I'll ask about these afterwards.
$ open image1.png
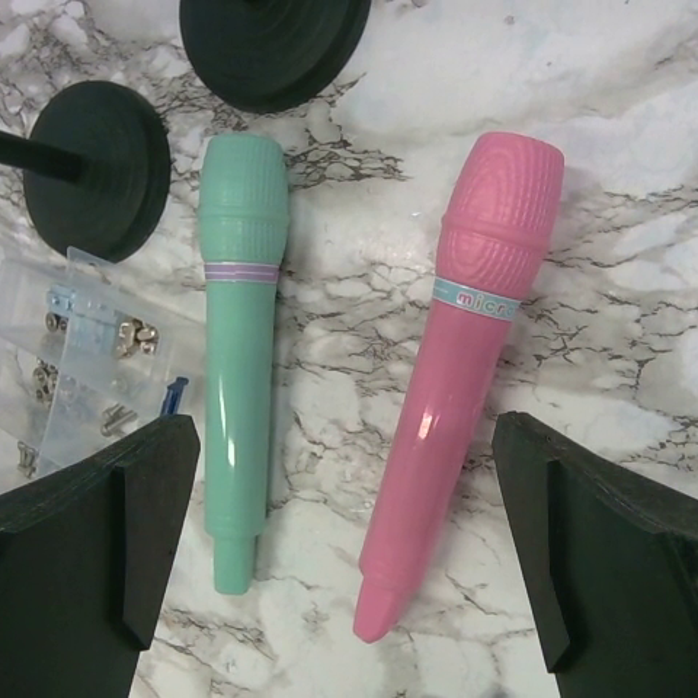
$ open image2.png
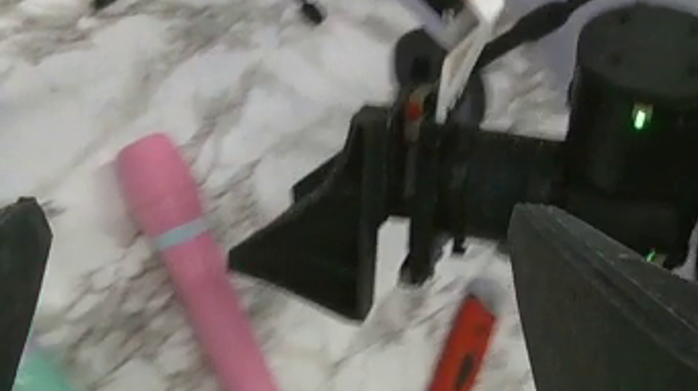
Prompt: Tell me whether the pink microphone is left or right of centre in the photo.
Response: Left

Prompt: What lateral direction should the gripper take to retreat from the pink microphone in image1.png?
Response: Left

